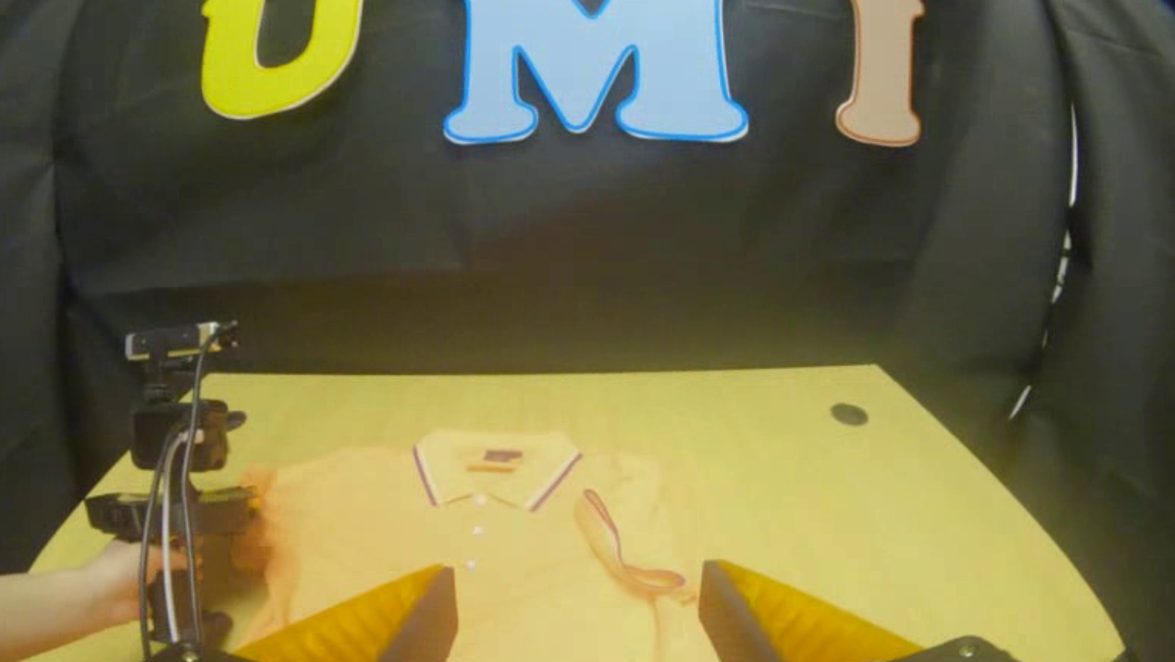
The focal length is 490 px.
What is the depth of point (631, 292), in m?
0.63
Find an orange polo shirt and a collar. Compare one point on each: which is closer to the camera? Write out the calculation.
Orange polo shirt: at (406, 505), depth ≈ 43.9 cm
Collar: at (446, 451), depth ≈ 50.8 cm
Compare the depths: 43.9 < 50.8
Answer: orange polo shirt
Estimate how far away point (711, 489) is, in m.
0.48
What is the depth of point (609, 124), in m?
0.50
